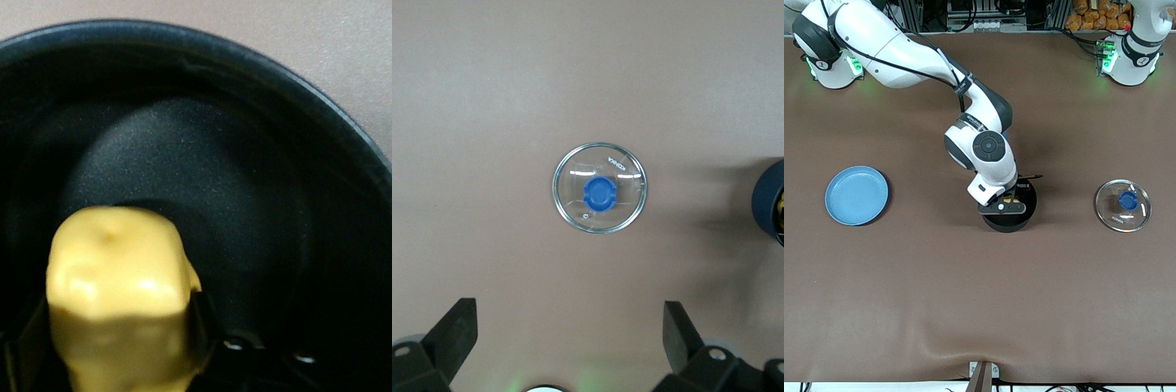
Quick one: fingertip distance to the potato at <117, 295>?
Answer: 1.2 inches.
